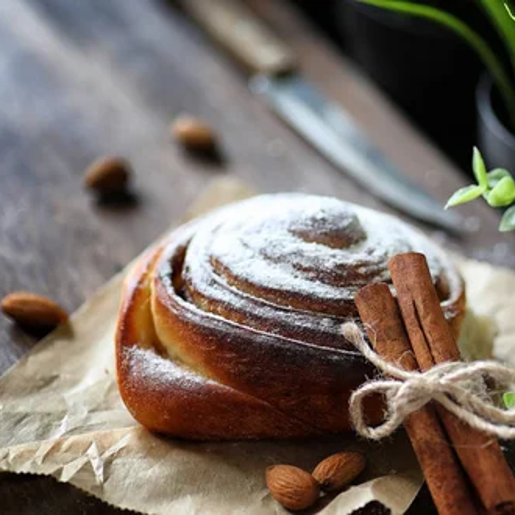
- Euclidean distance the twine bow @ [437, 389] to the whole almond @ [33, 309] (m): 0.158
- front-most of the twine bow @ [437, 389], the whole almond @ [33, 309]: twine bow
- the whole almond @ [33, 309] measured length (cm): 2.3
